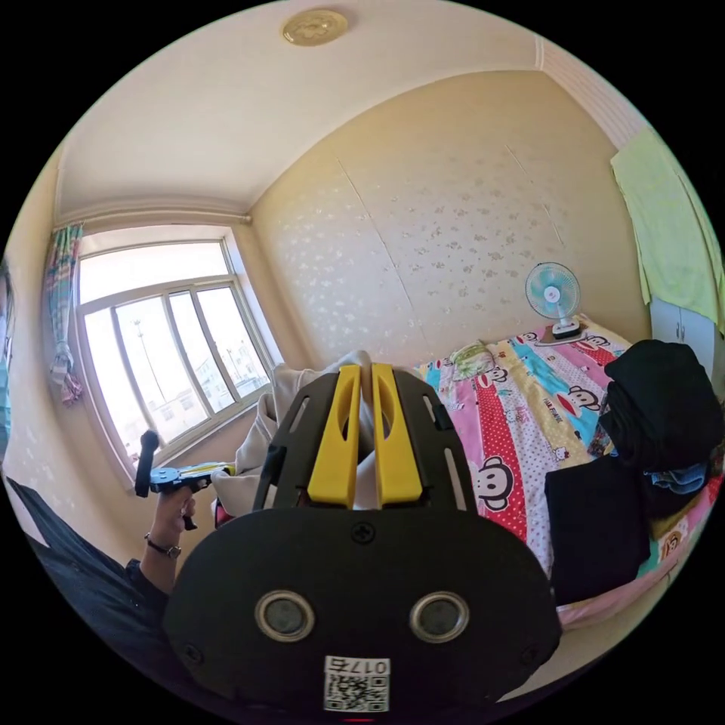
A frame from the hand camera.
From the viewpoint of this photo, the spot at x=362, y=316 is 2.18 m away.
Ranking the spot at x=453, y=245 and the spot at x=292, y=217 by depth, the farther comes out as the spot at x=292, y=217.
From the lens, the spot at x=318, y=339 is about 2.52 m away.
The extra depth of the spot at x=195, y=442 over the spot at x=519, y=405 is 0.61 m.
The spot at x=448, y=244 sits 1.58 m from the camera.
